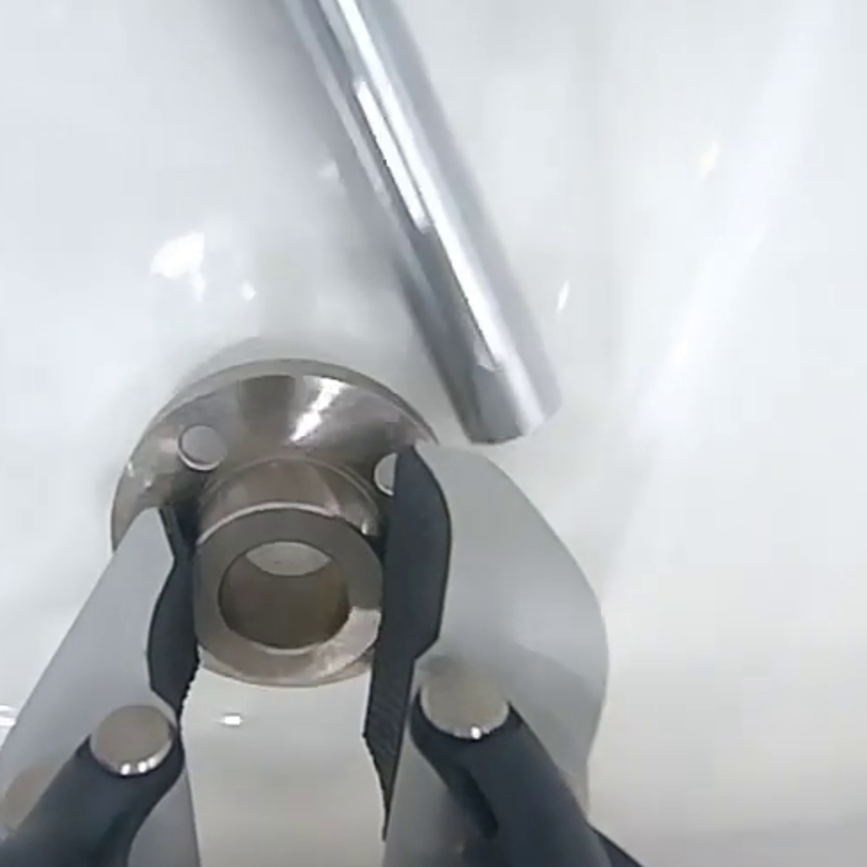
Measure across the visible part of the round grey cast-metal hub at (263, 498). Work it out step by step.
Real span: about 4.8 cm
Edges: (217, 669), (301, 363)
Span in pixels = sqrt((301 - 217)^2 + (669 - 363)^2) = 317 px
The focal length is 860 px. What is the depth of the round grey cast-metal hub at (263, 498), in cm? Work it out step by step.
Depth = focal length * real span / span in pixels = 860 * 4.8 / 317 = 13.0 cm
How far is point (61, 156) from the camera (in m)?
0.129
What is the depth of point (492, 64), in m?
0.124
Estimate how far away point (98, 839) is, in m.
0.075
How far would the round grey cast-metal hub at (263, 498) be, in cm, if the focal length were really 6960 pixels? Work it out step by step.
Depth = focal length * real span / span in pixels = 6960 * 4.8 / 317 = 105.4 cm
